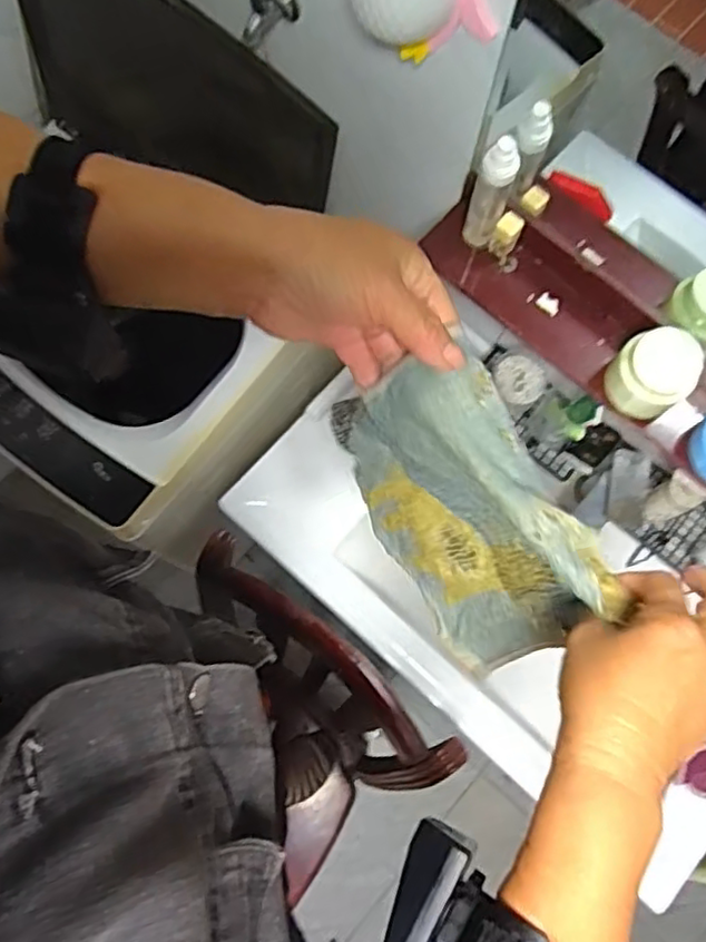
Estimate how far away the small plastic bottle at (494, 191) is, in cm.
76.8
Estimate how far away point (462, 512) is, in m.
0.432
